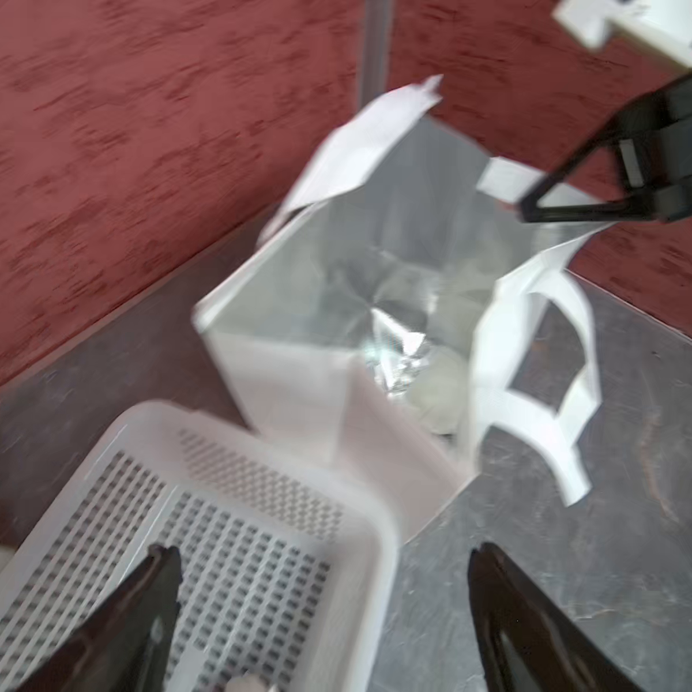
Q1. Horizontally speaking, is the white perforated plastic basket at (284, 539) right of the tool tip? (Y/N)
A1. N

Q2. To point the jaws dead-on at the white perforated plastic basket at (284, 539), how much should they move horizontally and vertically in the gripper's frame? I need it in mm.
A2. left by 40 mm, down by 255 mm

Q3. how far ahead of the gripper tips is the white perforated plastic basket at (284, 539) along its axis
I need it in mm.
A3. 205 mm

